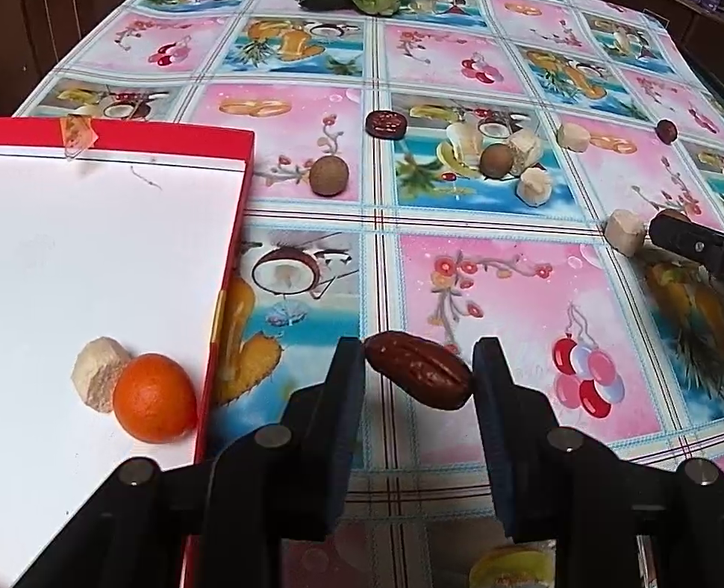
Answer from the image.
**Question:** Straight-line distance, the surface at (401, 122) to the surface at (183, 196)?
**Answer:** Roughly 149mm

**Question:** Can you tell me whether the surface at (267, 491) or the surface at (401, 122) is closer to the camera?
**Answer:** The surface at (267, 491)

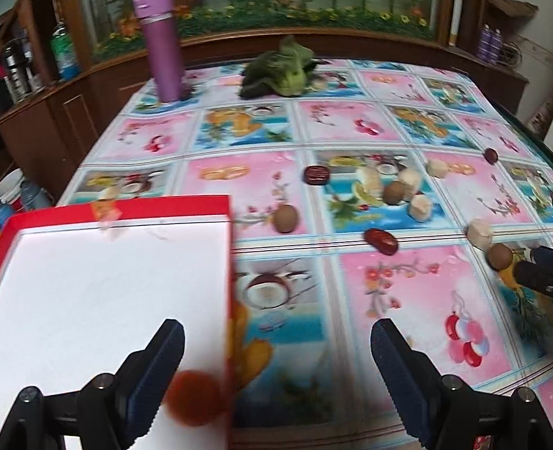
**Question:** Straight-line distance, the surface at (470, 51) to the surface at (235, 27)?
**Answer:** Roughly 1267mm

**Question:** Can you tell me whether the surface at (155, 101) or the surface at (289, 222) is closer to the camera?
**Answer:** The surface at (289, 222)

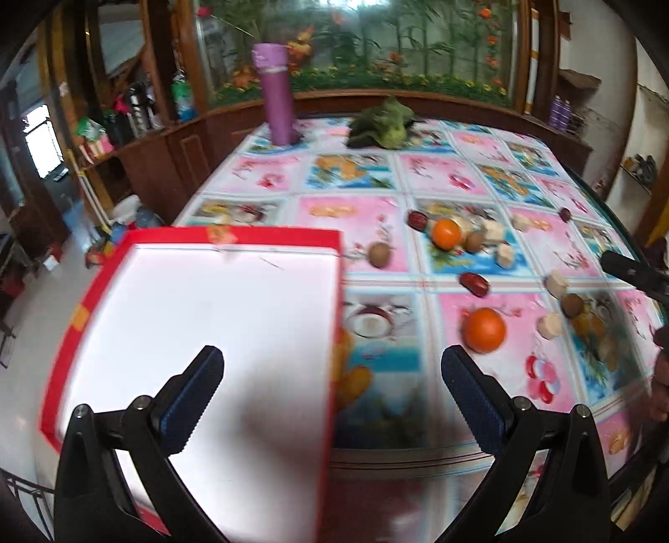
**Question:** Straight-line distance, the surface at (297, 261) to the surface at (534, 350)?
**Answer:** Roughly 232mm

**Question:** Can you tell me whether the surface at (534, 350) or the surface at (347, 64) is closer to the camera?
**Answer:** The surface at (534, 350)

